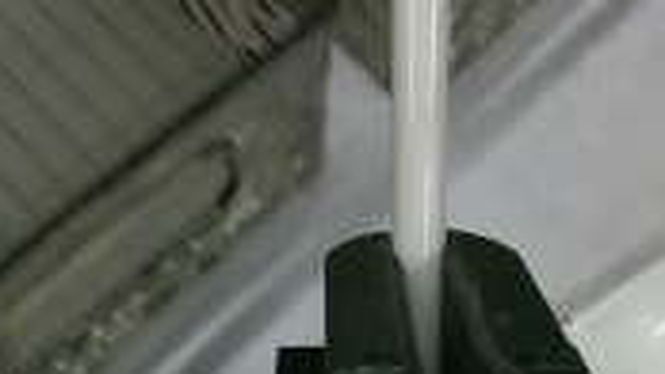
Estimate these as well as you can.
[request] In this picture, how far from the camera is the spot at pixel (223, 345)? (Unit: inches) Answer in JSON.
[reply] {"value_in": 8.3}
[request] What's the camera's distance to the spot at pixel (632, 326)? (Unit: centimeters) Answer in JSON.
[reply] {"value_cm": 20.1}
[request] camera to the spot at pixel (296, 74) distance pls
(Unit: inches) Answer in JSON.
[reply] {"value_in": 6.6}
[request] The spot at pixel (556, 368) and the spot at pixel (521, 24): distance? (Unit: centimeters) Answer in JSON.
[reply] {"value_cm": 19.5}
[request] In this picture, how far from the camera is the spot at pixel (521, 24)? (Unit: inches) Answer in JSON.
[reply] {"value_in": 9.8}
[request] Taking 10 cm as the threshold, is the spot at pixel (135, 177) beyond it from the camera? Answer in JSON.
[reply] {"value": true}
